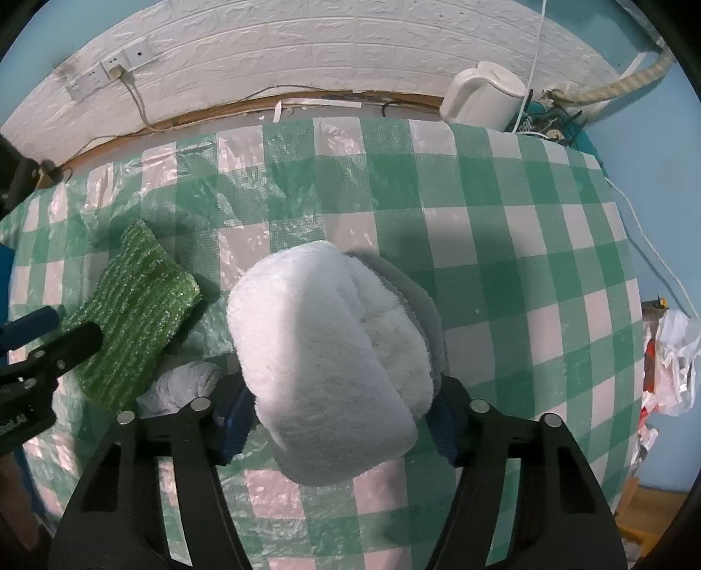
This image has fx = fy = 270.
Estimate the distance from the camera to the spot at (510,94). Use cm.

Around 35.3 centimeters

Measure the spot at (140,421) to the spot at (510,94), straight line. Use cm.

Around 64.8 centimeters

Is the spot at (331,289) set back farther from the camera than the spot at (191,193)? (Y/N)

N

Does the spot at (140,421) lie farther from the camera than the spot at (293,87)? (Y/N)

N

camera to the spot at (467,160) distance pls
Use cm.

Around 14.6 centimeters

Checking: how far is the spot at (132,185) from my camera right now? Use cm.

Around 13.4 centimeters

